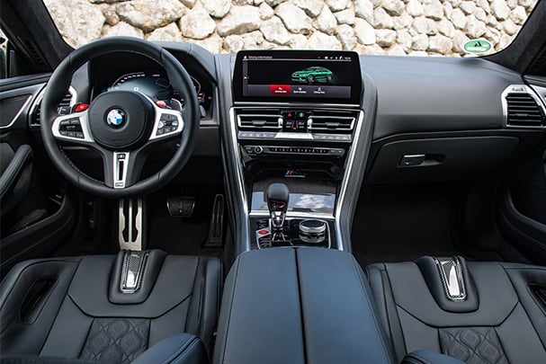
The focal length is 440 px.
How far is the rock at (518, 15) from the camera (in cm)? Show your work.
Edge pixels: (519, 5), (519, 25)
Physical size ≈ 16.8 cm
Size in the image = 25 − 5 = 20 px
Distance = focal length × physical size / size in the image = 440 × 16.8 / 20 = 369.6 cm
